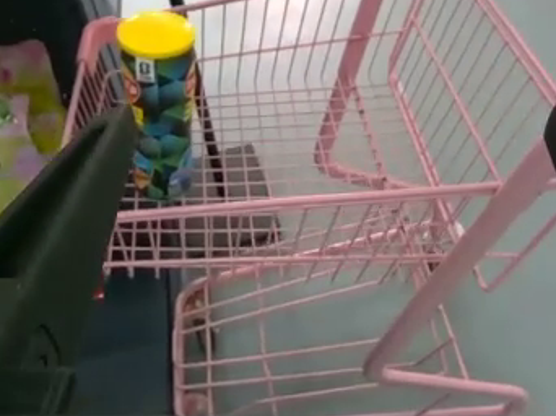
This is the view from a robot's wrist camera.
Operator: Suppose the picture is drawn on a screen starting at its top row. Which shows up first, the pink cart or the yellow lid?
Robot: The yellow lid
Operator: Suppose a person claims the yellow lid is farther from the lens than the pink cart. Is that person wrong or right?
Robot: Wrong
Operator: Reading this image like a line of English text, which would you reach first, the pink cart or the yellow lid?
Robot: The yellow lid
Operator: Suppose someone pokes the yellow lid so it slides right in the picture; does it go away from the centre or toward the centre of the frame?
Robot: Toward the centre
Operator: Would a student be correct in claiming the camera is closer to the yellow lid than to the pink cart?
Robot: Yes
